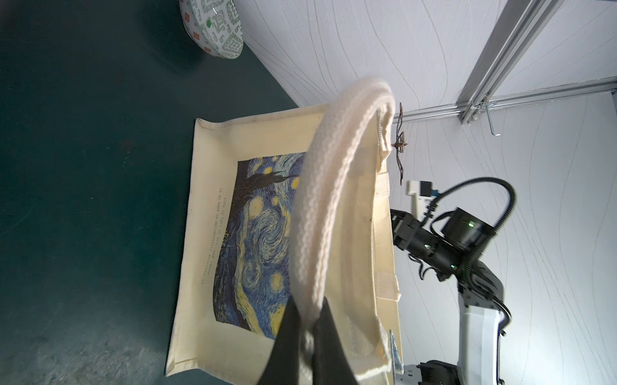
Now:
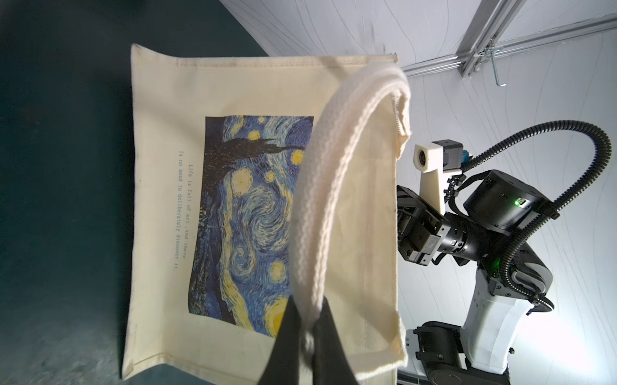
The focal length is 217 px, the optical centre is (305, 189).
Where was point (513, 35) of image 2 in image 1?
[506, 92]
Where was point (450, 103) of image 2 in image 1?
[451, 146]
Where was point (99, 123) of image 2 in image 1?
[162, 152]
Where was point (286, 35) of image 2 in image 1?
[306, 81]
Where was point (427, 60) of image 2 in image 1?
[430, 107]
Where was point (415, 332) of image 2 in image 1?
[418, 366]
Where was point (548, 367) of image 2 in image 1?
out of view
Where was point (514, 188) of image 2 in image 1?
moved
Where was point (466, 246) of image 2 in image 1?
moved
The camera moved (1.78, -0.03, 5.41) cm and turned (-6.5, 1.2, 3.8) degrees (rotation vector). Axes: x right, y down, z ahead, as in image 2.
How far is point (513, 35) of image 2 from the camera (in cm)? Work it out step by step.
Match in image 1: (506, 92)
Lens distortion: small, but non-square pixels can throw off triangulation
Depth by eye ≈ 63.1 cm
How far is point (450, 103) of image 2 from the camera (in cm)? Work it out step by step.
Match in image 1: (451, 146)
Lens distortion: small
With the camera's turn undone = (451, 146) rotated by (6.5, -1.2, -3.8) degrees = (445, 111)
Parallax in y = 111 - 103 = 8 px, too small to triangulate
Depth by eye ≈ 74.3 cm
